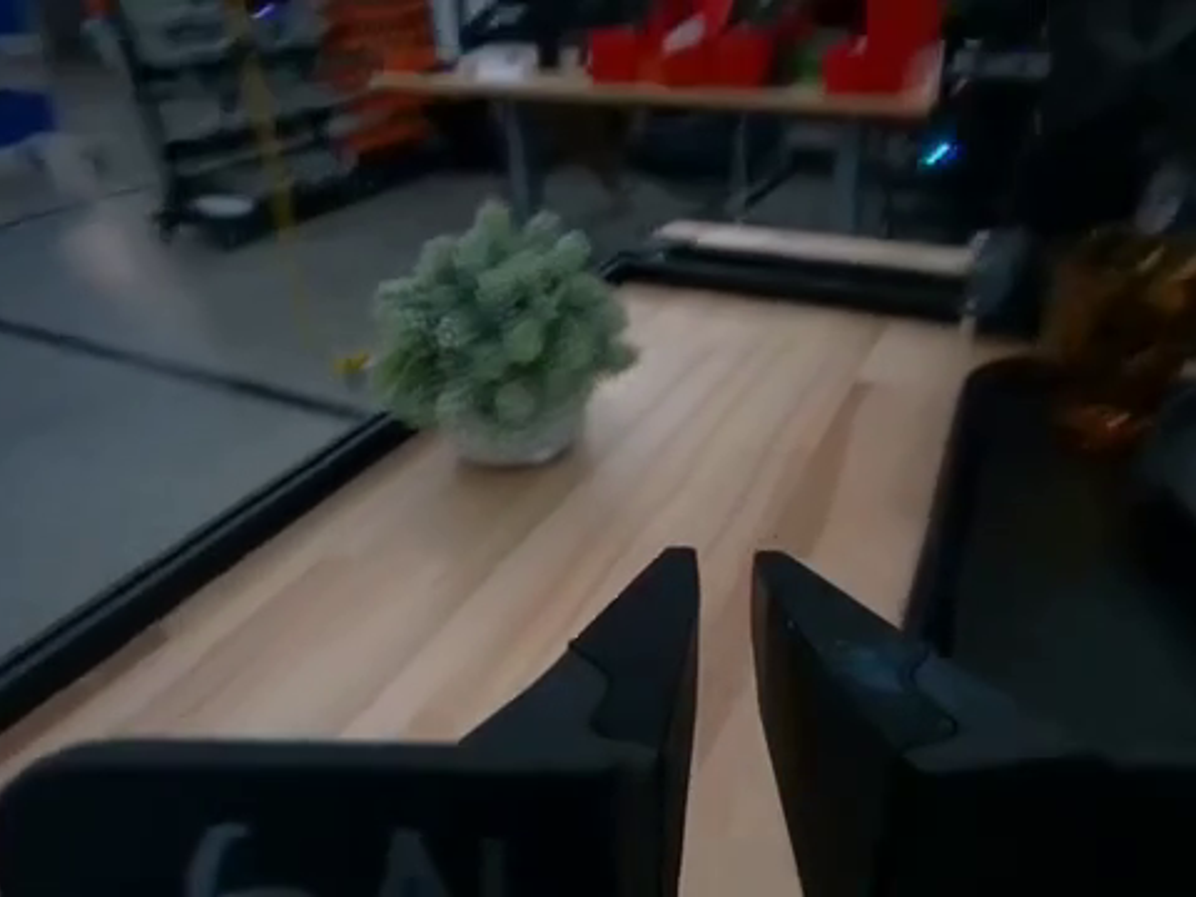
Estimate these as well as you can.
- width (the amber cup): 0.08m.
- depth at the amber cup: 0.45m.
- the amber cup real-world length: 0.13m.
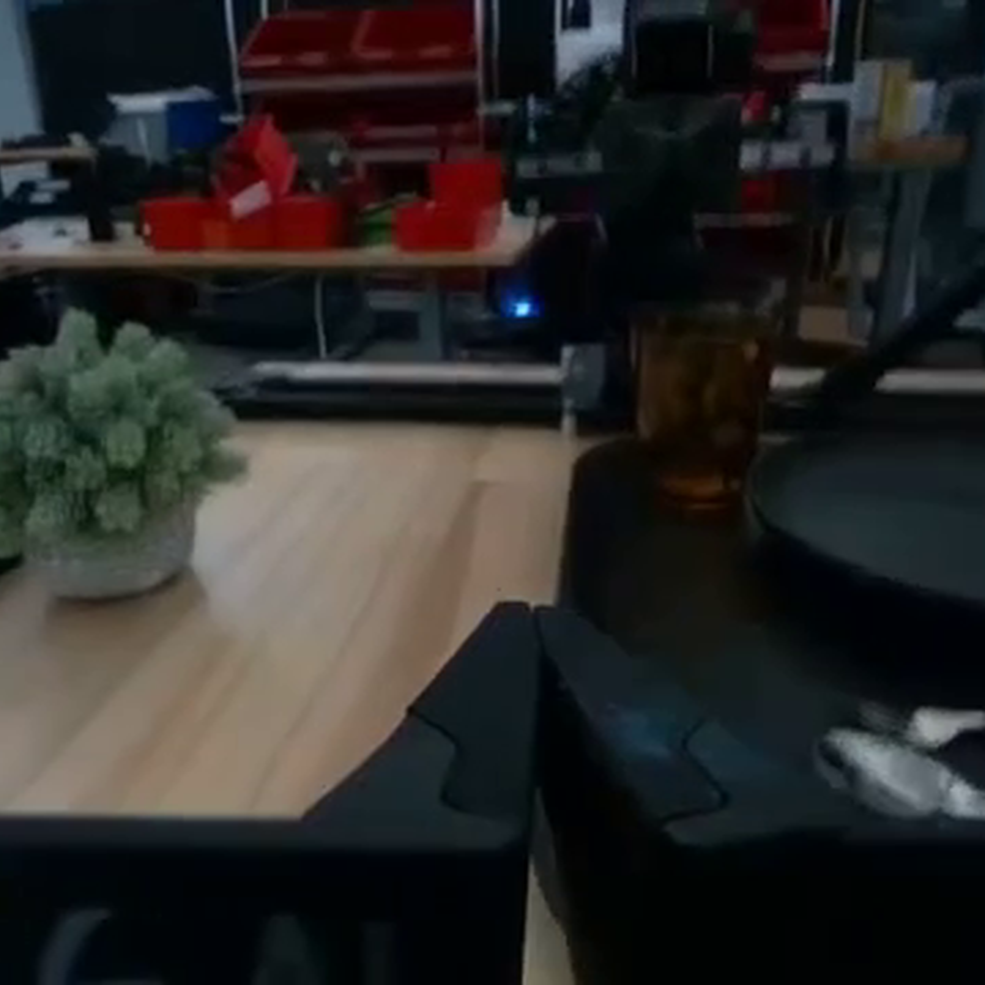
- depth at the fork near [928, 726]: 0.37m.
